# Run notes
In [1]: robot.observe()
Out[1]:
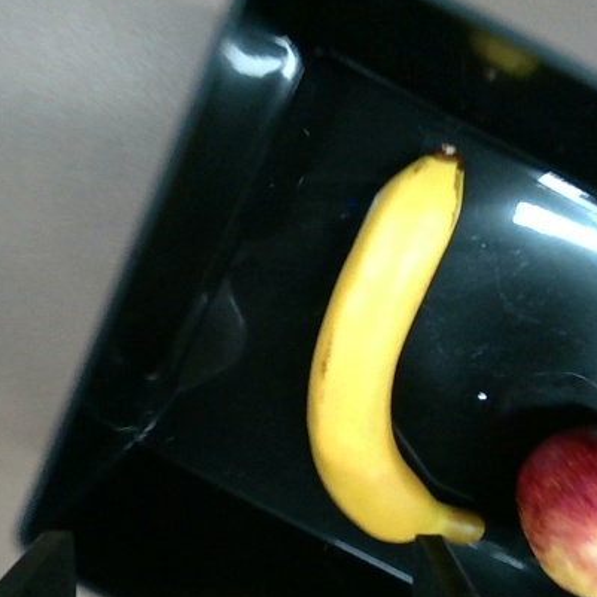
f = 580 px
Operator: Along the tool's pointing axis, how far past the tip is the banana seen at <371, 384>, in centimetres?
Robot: 9 centimeters
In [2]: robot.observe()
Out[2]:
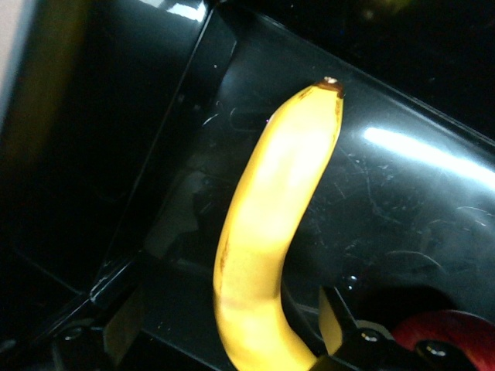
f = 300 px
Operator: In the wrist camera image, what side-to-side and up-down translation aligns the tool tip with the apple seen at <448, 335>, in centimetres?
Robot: 11 centimeters right / 1 centimeter down
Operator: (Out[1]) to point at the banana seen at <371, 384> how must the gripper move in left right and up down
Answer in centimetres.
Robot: 5 centimeters right / 4 centimeters up
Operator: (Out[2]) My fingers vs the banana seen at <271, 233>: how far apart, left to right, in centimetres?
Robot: 2 centimeters right
